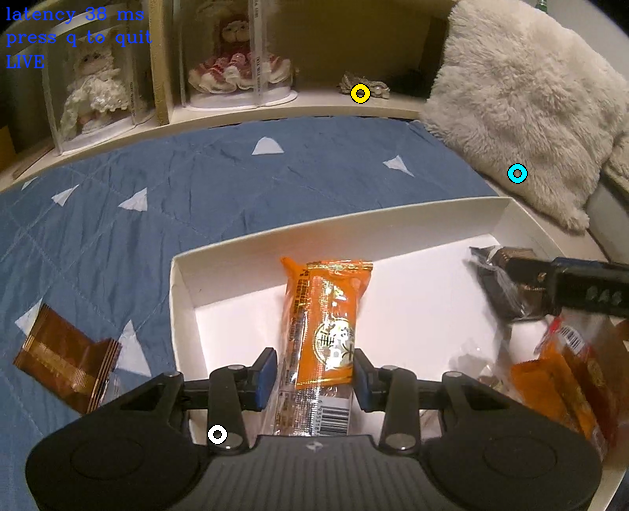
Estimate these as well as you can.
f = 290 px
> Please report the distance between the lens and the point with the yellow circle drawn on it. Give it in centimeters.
Roughly 47.4 cm from the viewpoint.
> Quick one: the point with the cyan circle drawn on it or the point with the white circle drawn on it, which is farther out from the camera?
Probably the point with the cyan circle drawn on it.
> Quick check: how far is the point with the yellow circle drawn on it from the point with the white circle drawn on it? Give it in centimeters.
About 59.1 cm, straight-line.
